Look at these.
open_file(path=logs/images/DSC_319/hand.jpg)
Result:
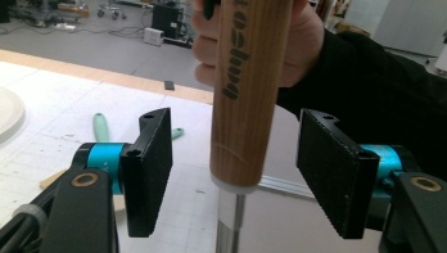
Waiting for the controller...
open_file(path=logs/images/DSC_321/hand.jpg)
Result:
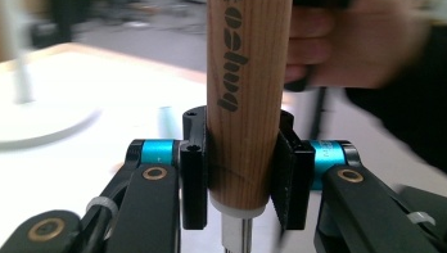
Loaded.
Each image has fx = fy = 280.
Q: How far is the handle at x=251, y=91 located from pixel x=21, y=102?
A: 0.43 m
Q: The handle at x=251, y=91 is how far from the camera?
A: 0.08 m
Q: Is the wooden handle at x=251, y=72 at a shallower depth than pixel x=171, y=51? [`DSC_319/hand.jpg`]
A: yes
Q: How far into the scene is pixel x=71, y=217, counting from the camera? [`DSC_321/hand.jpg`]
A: 0.06 m
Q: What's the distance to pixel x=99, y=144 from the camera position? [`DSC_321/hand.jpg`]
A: 0.35 m
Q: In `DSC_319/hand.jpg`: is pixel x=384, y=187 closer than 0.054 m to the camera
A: no
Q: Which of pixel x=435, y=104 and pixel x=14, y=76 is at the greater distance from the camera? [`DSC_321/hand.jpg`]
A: pixel x=14, y=76
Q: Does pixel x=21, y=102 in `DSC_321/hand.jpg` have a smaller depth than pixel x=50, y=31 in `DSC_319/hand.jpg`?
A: yes
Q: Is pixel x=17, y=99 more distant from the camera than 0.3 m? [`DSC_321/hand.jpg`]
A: yes
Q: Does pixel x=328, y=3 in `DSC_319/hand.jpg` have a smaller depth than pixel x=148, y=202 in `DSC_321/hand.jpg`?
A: no
